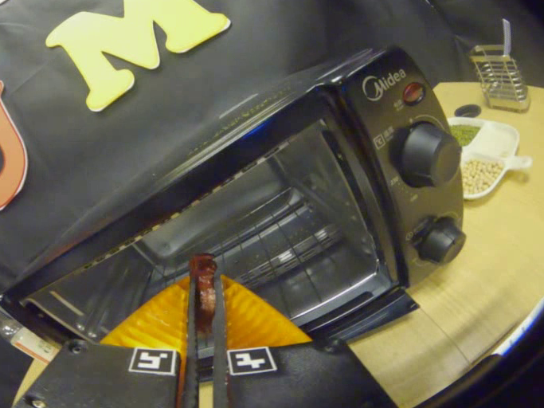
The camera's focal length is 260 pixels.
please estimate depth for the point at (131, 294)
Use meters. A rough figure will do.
0.23 m.

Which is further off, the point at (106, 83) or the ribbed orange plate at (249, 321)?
The point at (106, 83).

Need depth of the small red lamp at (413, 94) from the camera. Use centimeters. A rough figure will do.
10 cm.

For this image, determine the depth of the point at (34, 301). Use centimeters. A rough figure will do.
11 cm.

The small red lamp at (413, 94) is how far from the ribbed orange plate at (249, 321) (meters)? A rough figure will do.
0.14 m.

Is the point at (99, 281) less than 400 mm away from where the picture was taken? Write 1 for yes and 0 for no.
1

